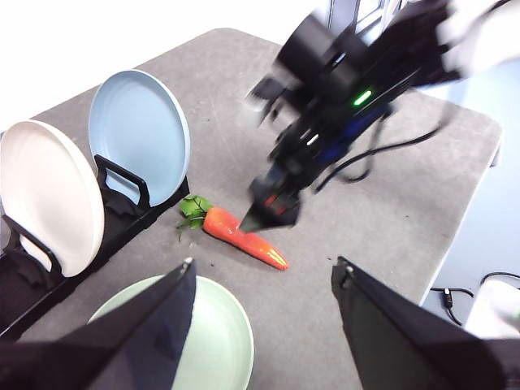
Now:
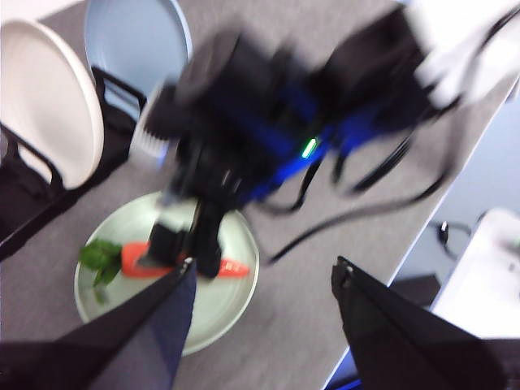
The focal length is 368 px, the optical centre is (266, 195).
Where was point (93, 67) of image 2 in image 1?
[96, 155]
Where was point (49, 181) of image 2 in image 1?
[48, 269]
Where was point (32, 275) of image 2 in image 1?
hidden
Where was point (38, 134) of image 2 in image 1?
[40, 224]
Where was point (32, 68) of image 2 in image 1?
[37, 163]
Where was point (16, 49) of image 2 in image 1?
[23, 147]
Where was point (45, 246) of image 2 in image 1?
[41, 338]
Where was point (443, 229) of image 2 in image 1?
[446, 293]
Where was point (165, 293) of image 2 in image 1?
on the gripper
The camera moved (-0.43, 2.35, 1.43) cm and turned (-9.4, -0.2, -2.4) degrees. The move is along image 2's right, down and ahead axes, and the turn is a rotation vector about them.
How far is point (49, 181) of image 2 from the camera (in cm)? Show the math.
Match in image 1: (48, 269)
Lens distortion: small
With the camera's turn undone = (48, 269) rotated by (9.4, 0.2, 2.4) degrees = (52, 199)
Parallax in y = 199 − 181 = 18 px
Pixels from centre = 199 − 195 = 4 px
Depth = (focal length × move down − pixels from centre × move ahead) ÷ parallax = (368 × 2.35 − 4 × 1.43) ÷ 18 = (864.8 − 5.72) ÷ 18 = 859.08 ÷ 18 = 47.7 cm
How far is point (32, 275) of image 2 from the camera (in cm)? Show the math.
Match in image 1: hidden, so can't triangulate
Estimated depth ≈ 43.3 cm
